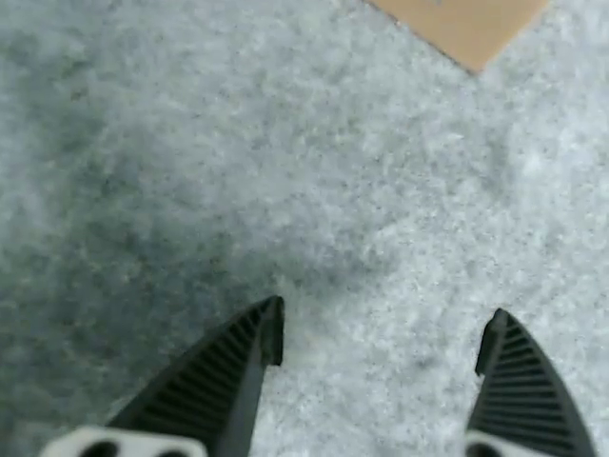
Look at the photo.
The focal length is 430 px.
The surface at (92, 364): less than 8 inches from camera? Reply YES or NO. YES
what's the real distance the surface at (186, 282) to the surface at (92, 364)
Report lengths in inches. roughly 1.5 inches
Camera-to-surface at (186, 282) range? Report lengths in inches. roughly 5.8 inches
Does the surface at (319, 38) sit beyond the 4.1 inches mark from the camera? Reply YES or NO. YES
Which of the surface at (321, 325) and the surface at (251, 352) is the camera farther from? the surface at (321, 325)
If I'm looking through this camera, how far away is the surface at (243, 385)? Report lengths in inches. roughly 3.7 inches
